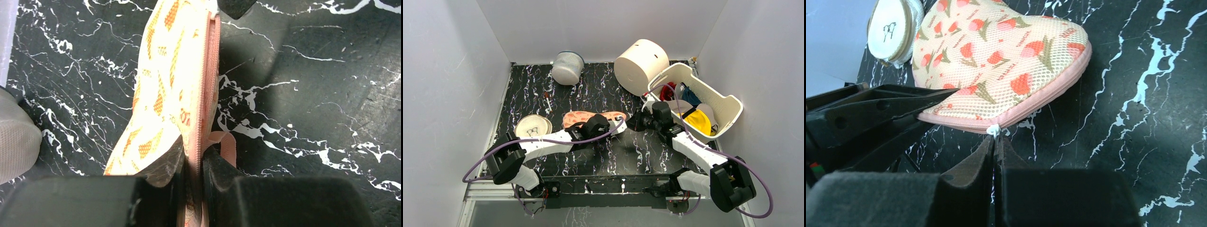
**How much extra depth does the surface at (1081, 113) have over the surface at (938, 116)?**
The surface at (1081, 113) is 5.4 cm farther back.

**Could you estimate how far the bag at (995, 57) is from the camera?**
The camera is 21.5 cm from the bag at (995, 57).

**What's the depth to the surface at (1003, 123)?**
I'd estimate 15.0 cm.

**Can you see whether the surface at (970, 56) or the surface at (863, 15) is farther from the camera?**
The surface at (863, 15) is the more distant one.

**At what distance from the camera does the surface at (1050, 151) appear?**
24.5 cm or so.

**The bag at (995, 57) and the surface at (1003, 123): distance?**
Roughly 9.4 cm in a straight line.

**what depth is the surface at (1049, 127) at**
Roughly 24.9 cm.

